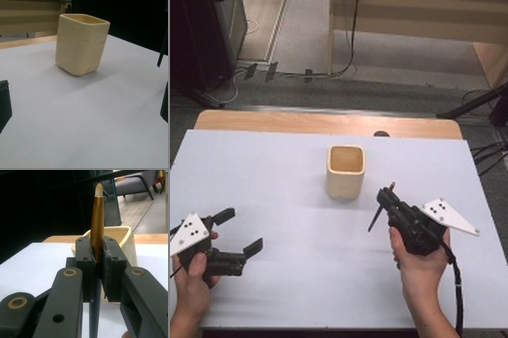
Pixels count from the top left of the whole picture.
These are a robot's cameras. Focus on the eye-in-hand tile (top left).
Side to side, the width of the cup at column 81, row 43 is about 100 mm.
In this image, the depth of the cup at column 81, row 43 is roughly 280 mm.
